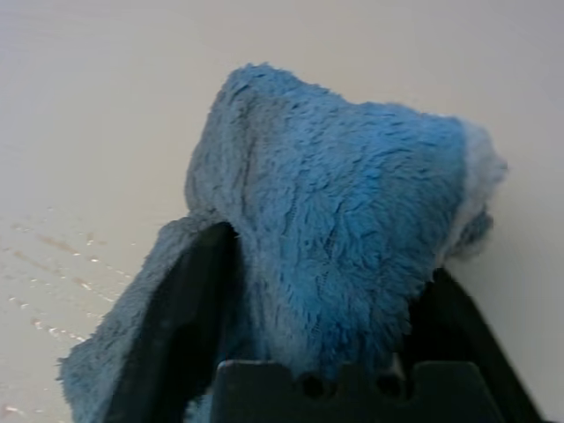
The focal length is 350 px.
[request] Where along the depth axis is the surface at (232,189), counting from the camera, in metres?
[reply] 0.105 metres
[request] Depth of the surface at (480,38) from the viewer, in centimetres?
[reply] 14.9 centimetres
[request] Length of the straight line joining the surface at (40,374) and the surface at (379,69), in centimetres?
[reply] 17.8 centimetres
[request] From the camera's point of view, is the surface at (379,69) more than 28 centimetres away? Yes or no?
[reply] No
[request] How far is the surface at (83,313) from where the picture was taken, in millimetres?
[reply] 128 millimetres
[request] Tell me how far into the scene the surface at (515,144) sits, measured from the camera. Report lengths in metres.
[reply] 0.136 metres
